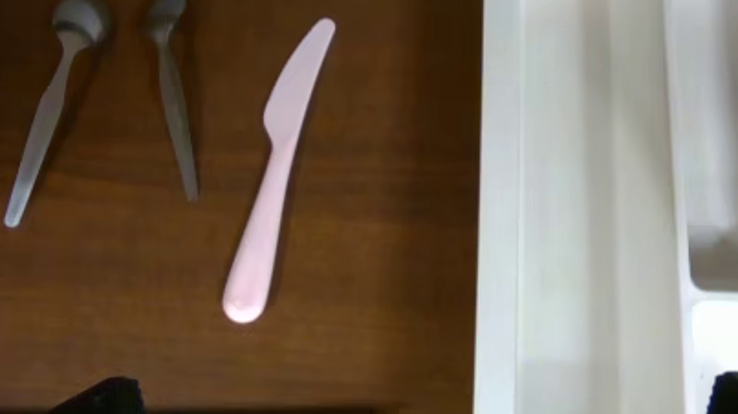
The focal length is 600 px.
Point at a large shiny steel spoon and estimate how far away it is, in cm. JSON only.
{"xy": [81, 13], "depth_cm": 33.1}
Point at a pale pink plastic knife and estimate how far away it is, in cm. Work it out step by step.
Location: (248, 286)
Opposite edges: (236, 322), (309, 34)
Apparent size = √((309 - 236)² + (322 - 34)²) = 297 px
Actual size ≈ 16.3 cm
Distance = focal length × actual size / apparent size = 600 × 16.3 / 297 = 32.9 cm
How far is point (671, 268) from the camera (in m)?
0.268
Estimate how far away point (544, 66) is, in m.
0.337
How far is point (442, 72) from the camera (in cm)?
33.6
